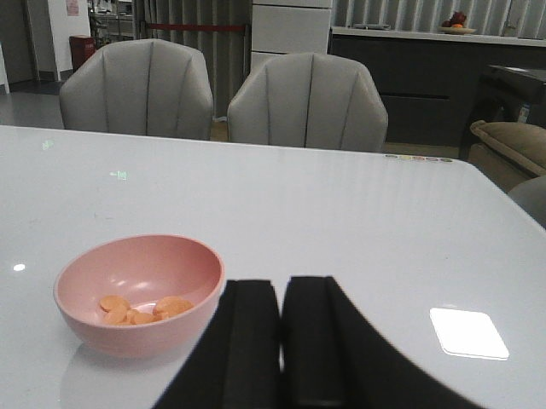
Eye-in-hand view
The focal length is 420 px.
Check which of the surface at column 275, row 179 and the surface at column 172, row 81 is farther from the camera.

the surface at column 172, row 81

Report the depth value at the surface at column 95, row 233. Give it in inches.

20.7 inches

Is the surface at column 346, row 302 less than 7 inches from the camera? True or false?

true

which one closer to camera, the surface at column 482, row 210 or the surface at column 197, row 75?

the surface at column 482, row 210

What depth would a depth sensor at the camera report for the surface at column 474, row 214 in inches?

25.2 inches

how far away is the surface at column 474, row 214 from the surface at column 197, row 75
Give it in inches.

37.4 inches

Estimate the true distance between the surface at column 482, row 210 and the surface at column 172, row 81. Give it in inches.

40.3 inches

